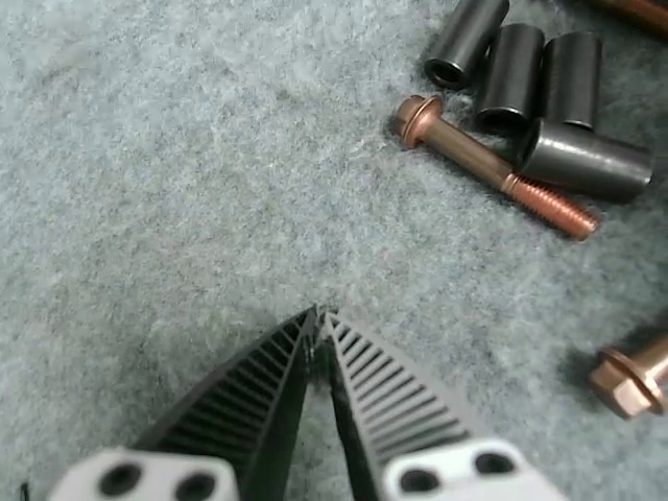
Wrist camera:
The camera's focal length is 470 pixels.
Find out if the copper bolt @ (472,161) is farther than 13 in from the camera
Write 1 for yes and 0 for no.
0
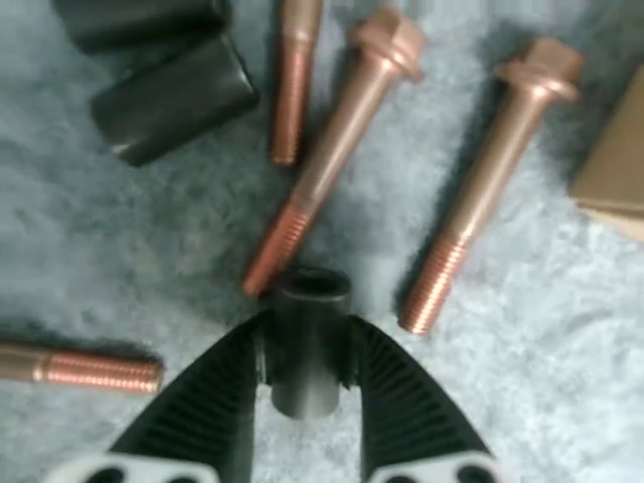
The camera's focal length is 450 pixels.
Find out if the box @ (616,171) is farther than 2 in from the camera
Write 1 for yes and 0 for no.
1
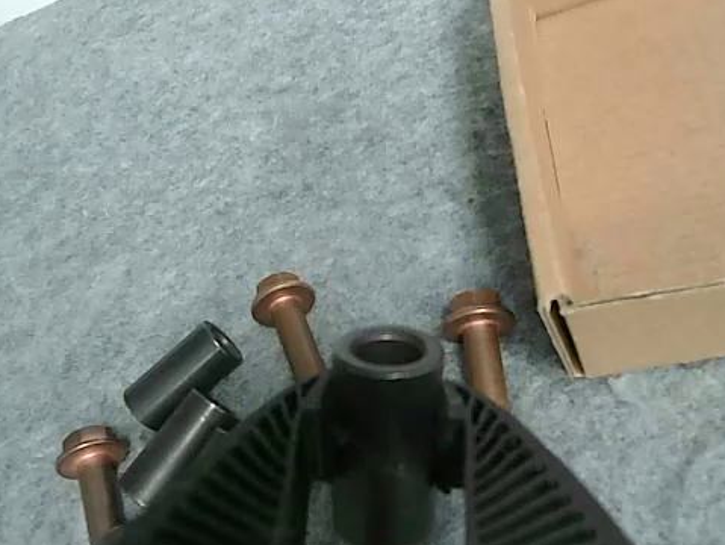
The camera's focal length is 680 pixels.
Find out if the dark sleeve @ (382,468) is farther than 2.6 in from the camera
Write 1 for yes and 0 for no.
1
